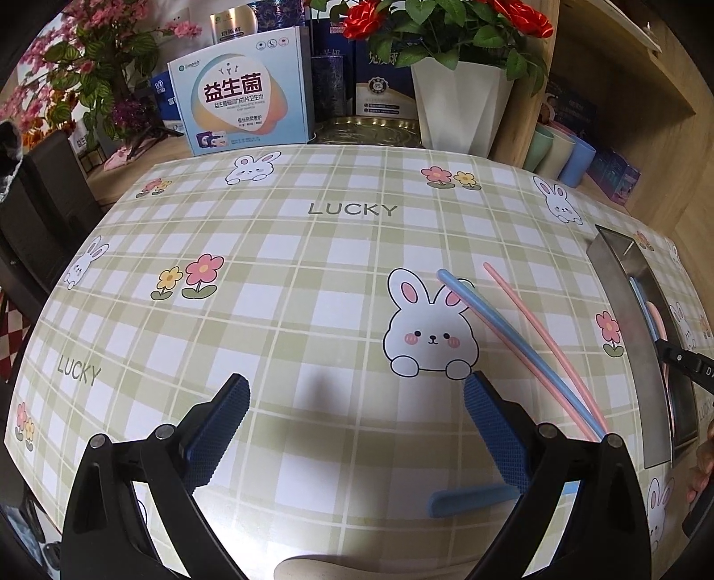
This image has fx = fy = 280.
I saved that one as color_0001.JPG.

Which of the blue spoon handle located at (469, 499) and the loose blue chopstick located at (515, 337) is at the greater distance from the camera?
The loose blue chopstick is further.
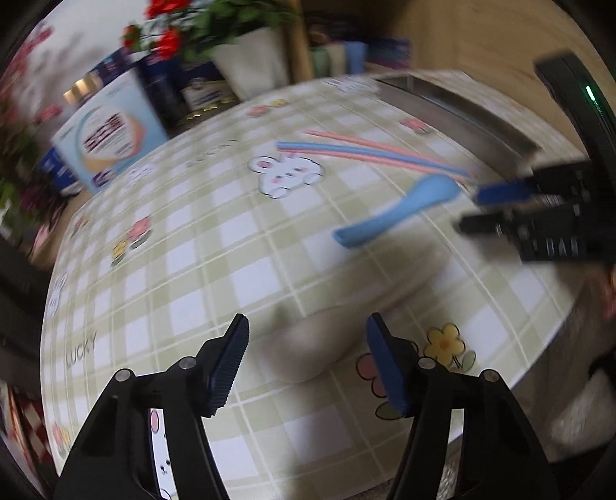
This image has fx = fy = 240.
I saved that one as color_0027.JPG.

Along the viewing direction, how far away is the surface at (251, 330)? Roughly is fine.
Its depth is about 0.16 metres.
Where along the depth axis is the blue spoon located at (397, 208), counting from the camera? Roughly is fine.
It's about 0.20 metres away.
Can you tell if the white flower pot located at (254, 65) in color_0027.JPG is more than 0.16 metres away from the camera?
Yep
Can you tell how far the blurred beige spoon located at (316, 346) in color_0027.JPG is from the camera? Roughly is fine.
0.14 metres.
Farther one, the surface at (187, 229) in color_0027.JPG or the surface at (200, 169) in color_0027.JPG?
The surface at (200, 169) in color_0027.JPG is deeper.
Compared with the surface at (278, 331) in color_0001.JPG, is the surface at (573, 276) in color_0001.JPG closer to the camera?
Nope
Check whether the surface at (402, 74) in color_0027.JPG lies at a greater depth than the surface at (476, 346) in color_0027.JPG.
Yep
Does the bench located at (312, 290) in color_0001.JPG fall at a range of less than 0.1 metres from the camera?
Nope
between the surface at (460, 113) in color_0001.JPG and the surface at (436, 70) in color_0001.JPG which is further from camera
Probably the surface at (460, 113) in color_0001.JPG.
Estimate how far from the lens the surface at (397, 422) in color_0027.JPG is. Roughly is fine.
The surface at (397, 422) in color_0027.JPG sits about 0.11 metres away.
